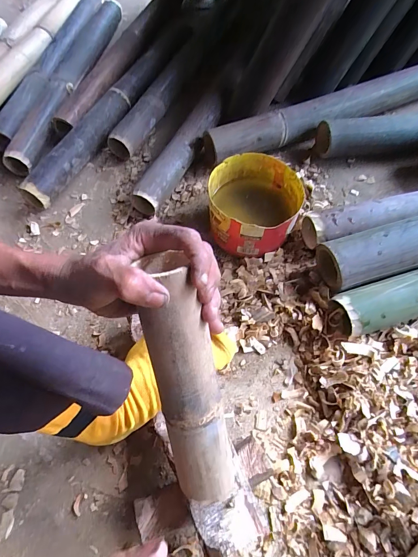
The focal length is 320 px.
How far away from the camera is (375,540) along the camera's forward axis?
356 mm

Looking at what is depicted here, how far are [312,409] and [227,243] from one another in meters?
0.28

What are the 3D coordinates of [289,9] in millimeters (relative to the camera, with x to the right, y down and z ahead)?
(126, -421, 503)

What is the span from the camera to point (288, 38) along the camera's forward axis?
538mm

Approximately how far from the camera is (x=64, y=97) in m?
0.73

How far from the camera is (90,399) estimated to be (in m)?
0.21

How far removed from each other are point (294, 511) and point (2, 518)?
355 mm

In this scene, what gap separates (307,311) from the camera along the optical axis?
1.565ft

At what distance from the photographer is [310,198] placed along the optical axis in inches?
23.46

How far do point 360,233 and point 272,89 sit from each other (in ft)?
1.10

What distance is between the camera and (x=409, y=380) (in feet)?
1.41

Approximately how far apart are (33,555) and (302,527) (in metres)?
0.32

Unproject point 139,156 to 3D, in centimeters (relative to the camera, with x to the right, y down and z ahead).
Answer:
(-15.0, -26.2, 68.9)

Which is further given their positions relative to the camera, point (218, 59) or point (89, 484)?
point (218, 59)

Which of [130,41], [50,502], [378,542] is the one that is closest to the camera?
[378,542]

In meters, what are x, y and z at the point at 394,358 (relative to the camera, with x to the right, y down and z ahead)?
(0.255, 0.110, 0.442)

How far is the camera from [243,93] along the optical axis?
61.9 centimetres

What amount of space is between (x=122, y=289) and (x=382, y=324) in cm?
38.7

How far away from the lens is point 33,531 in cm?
38.6

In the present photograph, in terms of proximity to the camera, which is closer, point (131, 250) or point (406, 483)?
point (131, 250)

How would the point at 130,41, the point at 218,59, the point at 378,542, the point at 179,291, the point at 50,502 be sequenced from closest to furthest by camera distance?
the point at 179,291, the point at 378,542, the point at 50,502, the point at 218,59, the point at 130,41

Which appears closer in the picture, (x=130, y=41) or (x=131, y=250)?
(x=131, y=250)

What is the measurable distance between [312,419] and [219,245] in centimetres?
30.4
